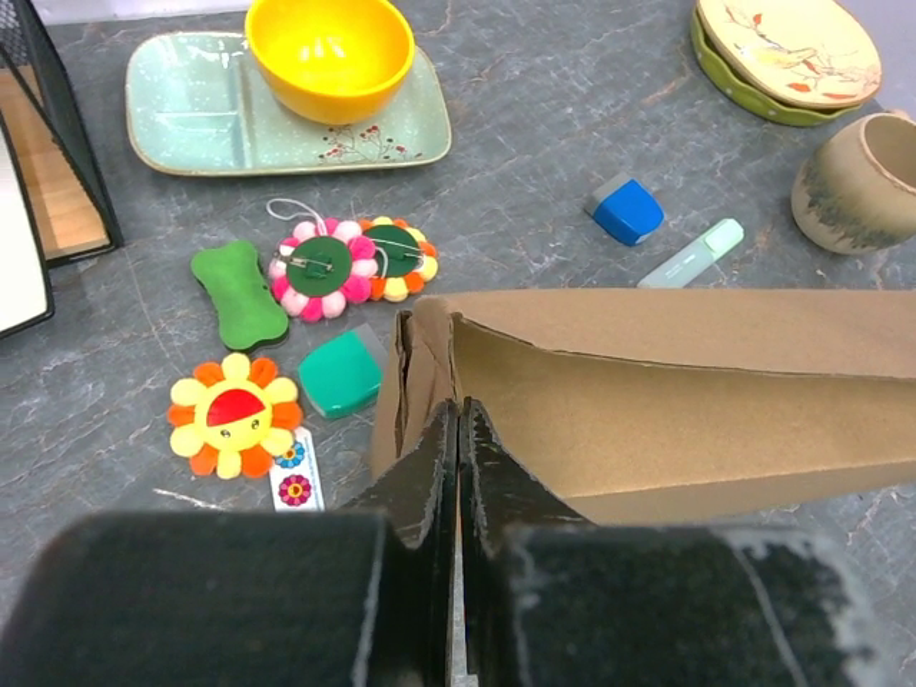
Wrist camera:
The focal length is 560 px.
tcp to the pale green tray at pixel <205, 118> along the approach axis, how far 30 centimetres
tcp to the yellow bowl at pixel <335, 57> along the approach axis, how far 34 centimetres
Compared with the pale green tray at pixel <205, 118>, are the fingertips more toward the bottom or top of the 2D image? Bottom
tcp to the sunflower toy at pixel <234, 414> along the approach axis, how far 8 centimetres
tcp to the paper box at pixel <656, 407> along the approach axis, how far 2 centimetres
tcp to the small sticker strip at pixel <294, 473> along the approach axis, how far 7 centimetres
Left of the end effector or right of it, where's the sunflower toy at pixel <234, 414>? Left
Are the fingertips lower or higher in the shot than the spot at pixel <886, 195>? Lower
